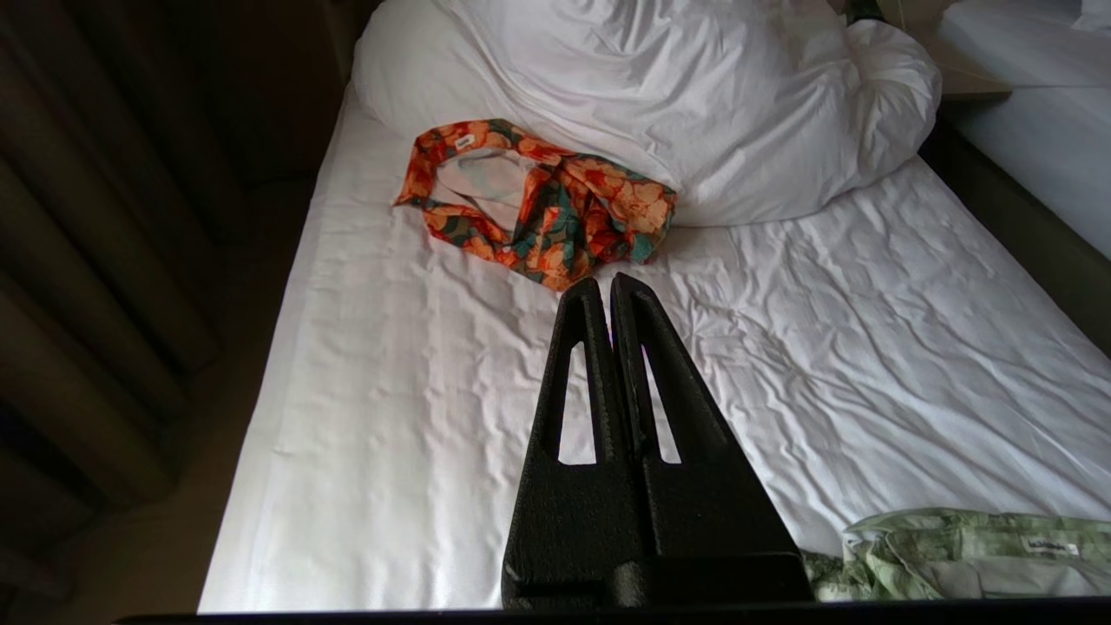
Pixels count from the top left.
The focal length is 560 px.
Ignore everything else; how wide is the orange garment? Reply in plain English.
I'd say 8.1 inches.
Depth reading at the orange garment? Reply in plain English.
Depth: 32.3 inches.
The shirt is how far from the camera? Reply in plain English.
Somewhere near 22.3 inches.
